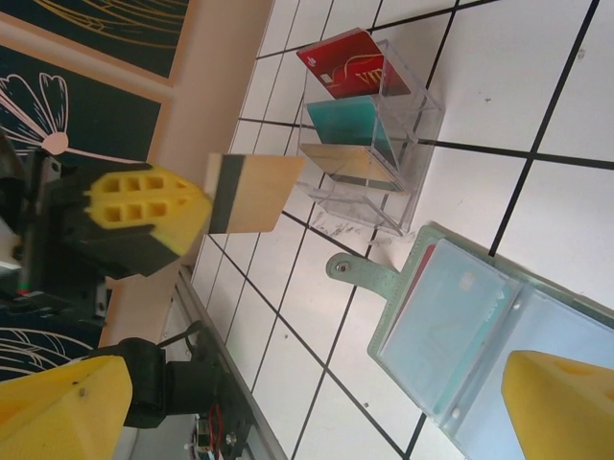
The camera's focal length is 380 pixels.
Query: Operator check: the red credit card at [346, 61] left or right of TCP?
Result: right
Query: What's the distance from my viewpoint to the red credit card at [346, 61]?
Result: ~11 inches
